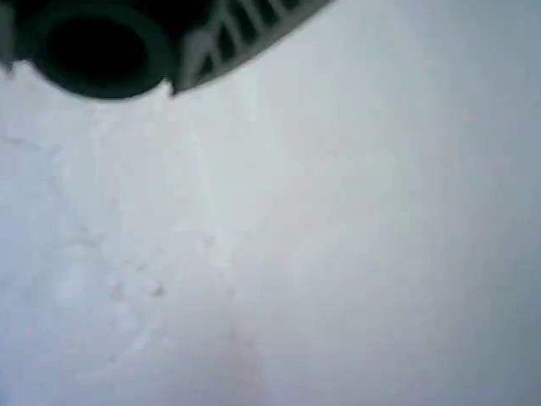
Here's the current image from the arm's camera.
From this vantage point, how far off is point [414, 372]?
Somewhere near 25.8 centimetres.

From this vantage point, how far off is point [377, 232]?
Somewhere near 22.9 centimetres.

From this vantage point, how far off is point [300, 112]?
Somewhere near 20.9 centimetres.

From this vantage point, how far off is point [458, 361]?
Somewhere near 25.4 centimetres.

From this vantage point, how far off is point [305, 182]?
Somewhere near 22.1 centimetres.

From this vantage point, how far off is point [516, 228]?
Somewhere near 22.6 centimetres.

